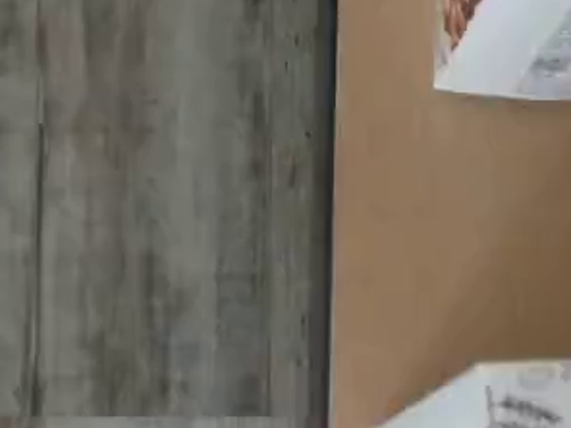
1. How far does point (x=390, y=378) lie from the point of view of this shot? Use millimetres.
359 mm from the camera.
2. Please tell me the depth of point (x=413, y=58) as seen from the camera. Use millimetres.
That's 385 mm.
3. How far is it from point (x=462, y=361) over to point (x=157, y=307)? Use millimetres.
Around 128 mm.
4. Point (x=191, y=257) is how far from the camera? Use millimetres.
It's about 441 mm away.
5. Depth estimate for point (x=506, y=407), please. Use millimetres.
I'd say 177 mm.
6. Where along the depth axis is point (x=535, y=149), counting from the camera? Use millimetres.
Approximately 378 mm.
